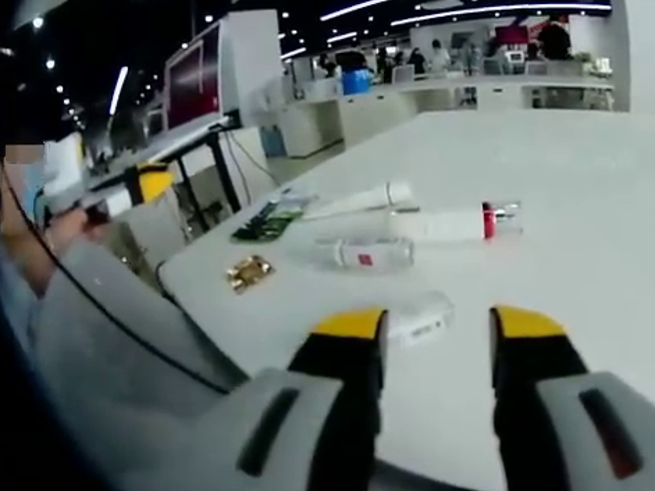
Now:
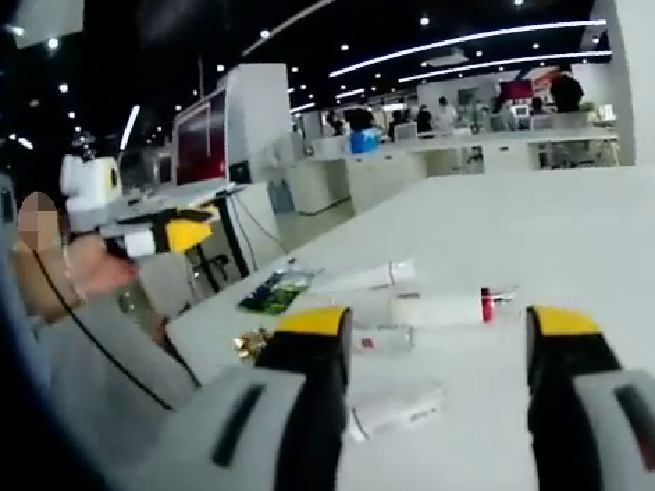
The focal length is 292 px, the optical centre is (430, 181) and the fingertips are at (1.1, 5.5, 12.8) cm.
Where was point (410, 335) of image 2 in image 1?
[410, 250]
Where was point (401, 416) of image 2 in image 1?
[403, 331]
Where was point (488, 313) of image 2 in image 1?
[490, 229]
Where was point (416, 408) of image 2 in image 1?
[419, 322]
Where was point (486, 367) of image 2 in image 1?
[489, 281]
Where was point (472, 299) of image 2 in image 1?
[474, 214]
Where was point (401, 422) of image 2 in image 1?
[403, 337]
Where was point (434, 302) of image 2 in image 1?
[434, 216]
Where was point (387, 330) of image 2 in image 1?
[385, 244]
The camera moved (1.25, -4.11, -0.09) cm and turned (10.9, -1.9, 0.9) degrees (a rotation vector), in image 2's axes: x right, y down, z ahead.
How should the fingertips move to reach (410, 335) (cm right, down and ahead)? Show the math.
Match in image 1: (410, 250)
Lens distortion: too large to triangulate
Estimated depth ≈ 31.1 cm
Right of the camera ≈ -2.3 cm
Down from the camera ≈ 18.3 cm
From the fingertips = (right, down, depth) - fingertips = (-2.3, 18.3, 31.1) - (1.1, 5.5, 12.8) = (-3.4, 12.8, 18.3) cm
Between the fingers? no
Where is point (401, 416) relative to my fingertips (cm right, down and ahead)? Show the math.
Match in image 1: (403, 331)
Lens distortion: too large to triangulate
Estimated depth ≈ 18.9 cm
Right of the camera ≈ -2.5 cm
Down from the camera ≈ 20.1 cm
From the fingertips = (right, down, depth) - fingertips = (-2.5, 20.1, 18.9) - (1.1, 5.5, 12.8) = (-3.6, 14.6, 6.1) cm
Between the fingers? no
